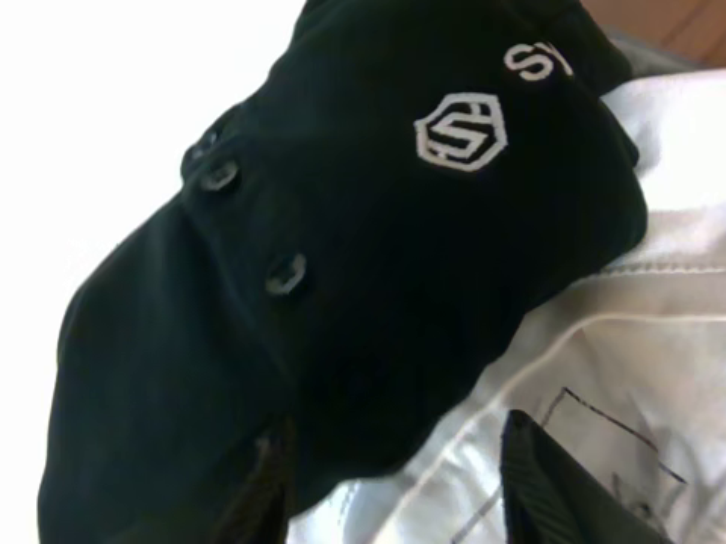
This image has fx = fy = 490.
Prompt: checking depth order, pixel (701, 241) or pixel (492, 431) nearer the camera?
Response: pixel (701, 241)

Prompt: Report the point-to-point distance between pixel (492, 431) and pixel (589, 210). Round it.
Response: 0.07 m

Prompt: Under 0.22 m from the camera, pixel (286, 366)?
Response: yes

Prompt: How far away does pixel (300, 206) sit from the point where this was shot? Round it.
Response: 0.12 m

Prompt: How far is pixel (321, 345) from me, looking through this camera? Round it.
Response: 0.10 m

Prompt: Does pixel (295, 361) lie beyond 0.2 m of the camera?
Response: no

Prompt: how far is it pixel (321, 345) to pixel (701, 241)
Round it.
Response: 0.09 m

